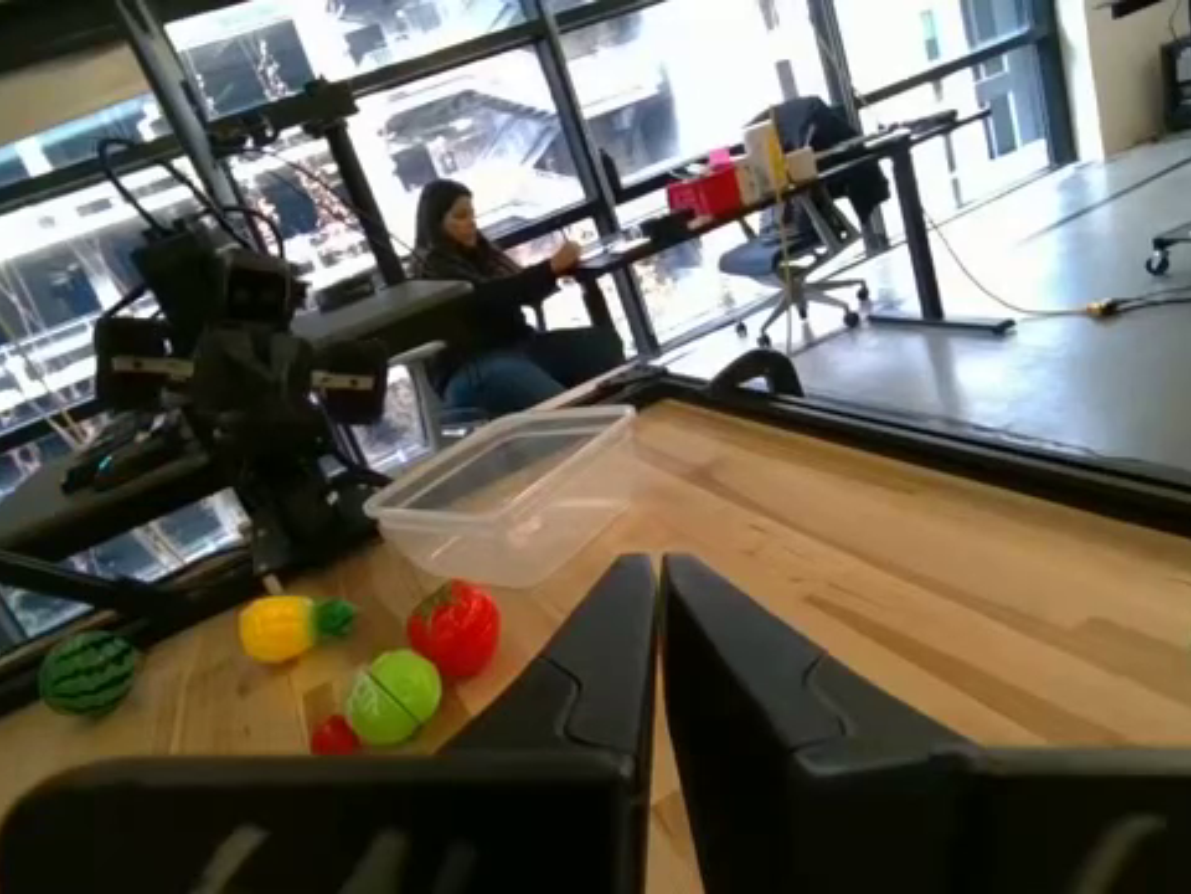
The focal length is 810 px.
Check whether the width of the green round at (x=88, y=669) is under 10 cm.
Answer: Yes.
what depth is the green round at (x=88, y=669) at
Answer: Around 58.7 cm.
